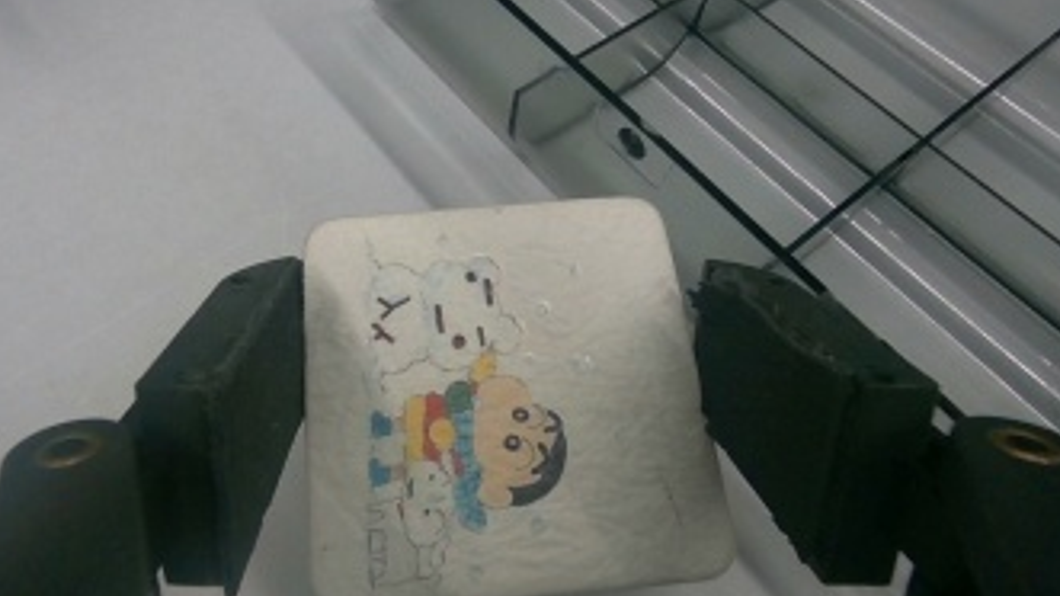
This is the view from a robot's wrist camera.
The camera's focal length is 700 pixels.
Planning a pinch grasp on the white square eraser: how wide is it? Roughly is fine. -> 0.05 meters.
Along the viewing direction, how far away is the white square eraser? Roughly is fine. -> 0.08 meters.
